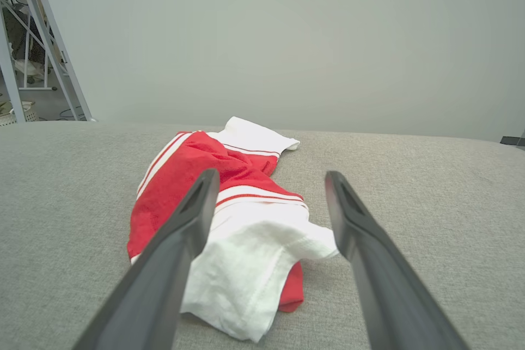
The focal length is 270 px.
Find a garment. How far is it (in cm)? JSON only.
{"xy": [244, 277], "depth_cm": 17.6}
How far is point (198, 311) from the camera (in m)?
0.182
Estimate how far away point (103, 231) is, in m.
0.264
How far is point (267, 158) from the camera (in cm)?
35.0
